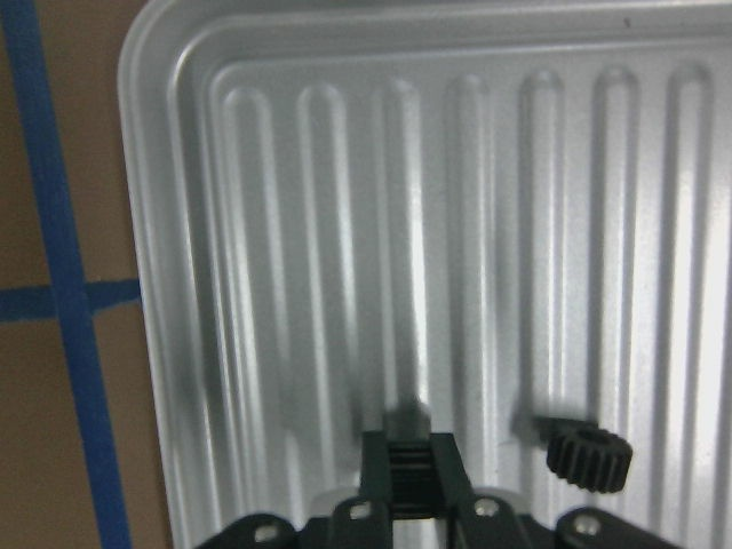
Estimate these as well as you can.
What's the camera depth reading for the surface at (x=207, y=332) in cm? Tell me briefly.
Estimated at 15.3 cm.
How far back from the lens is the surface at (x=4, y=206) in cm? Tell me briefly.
It's 15.0 cm away.
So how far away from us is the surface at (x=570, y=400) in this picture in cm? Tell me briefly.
15.8 cm, roughly.
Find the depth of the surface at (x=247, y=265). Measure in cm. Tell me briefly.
I'd say 15.2 cm.
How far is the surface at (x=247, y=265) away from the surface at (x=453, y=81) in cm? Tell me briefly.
Just about 7.6 cm.
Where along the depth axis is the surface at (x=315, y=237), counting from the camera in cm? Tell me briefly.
About 15.0 cm from the camera.
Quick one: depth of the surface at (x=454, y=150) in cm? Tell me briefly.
Roughly 14.6 cm.
